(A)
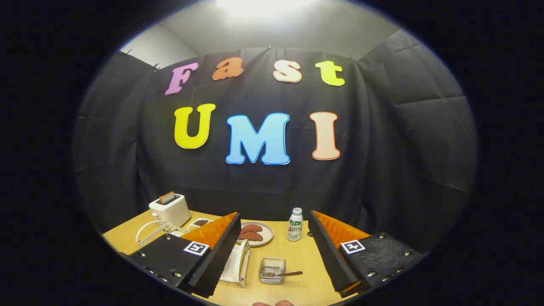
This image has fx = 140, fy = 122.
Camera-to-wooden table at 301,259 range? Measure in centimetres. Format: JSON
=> {"result_cm": 38.6}
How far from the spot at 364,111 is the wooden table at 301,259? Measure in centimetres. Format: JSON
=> {"result_cm": 95.2}
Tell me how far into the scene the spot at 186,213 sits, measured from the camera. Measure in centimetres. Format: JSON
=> {"result_cm": 59.3}
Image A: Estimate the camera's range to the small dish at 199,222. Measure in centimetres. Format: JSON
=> {"result_cm": 59.4}
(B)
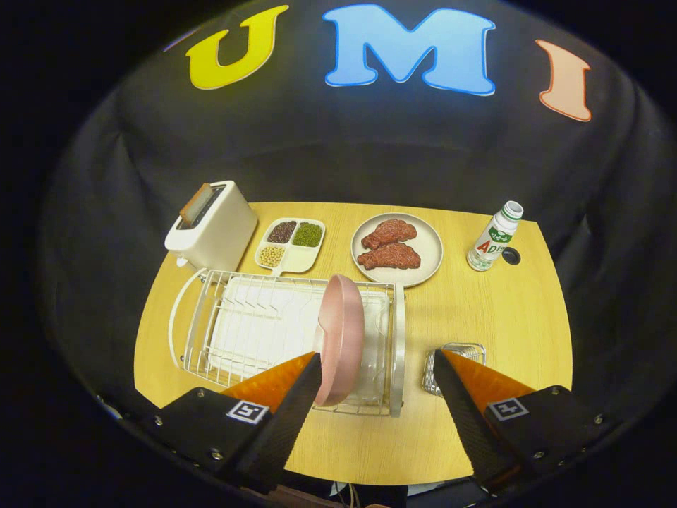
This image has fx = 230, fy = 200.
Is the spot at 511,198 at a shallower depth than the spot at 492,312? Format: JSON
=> {"result": false}
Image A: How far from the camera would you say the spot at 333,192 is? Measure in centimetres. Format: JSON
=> {"result_cm": 73.0}
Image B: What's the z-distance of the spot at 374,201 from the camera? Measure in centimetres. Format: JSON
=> {"result_cm": 62.0}
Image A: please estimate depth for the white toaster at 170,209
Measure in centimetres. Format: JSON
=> {"result_cm": 46.1}
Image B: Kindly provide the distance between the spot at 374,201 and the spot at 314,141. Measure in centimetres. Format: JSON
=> {"result_cm": 25.1}
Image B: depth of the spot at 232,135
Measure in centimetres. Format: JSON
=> {"result_cm": 48.4}
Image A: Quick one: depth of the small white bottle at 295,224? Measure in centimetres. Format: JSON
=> {"result_cm": 49.0}
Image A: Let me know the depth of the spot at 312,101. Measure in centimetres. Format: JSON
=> {"result_cm": 71.1}
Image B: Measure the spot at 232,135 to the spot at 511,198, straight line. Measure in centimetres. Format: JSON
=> {"result_cm": 77.9}
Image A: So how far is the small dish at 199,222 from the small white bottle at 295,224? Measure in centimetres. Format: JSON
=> {"result_cm": 50.5}
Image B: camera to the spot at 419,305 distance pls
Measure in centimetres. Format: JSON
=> {"result_cm": 41.6}
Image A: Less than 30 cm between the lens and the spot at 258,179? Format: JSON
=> {"result": false}
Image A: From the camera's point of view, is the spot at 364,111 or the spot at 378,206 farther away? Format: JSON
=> {"result": "spot at 364,111"}
